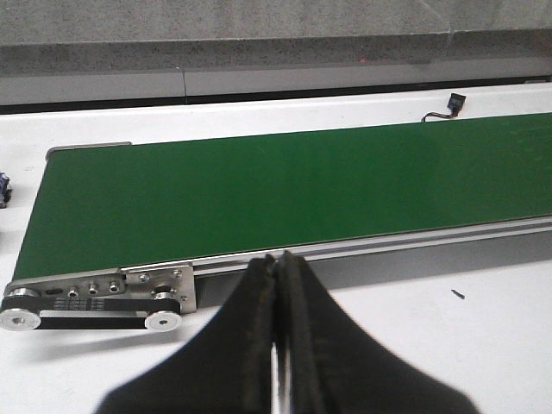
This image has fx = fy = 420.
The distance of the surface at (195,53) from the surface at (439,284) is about three hundred ninety-seven millimetres.
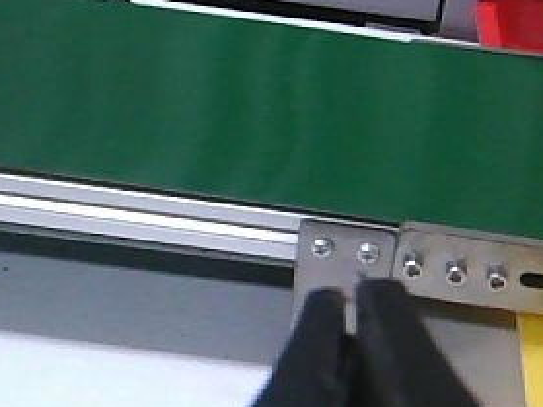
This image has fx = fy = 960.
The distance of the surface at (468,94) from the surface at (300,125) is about eighty-two millimetres.
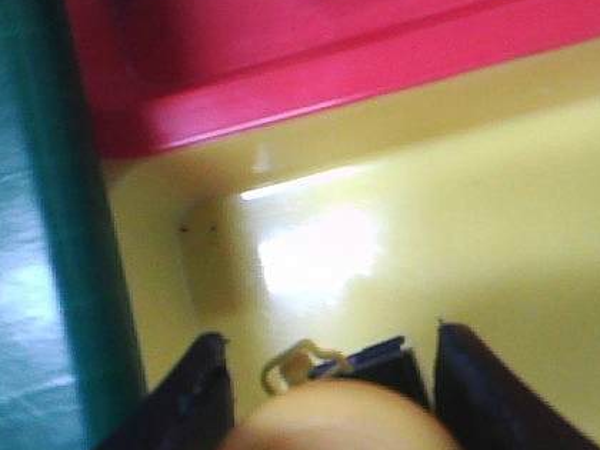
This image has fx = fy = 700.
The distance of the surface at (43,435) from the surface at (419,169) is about one hundred seventeen millimetres.
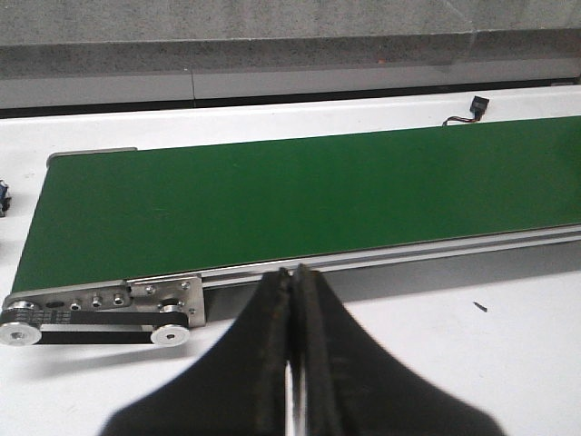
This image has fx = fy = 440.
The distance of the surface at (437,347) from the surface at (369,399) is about three hundred thirty-six millimetres.
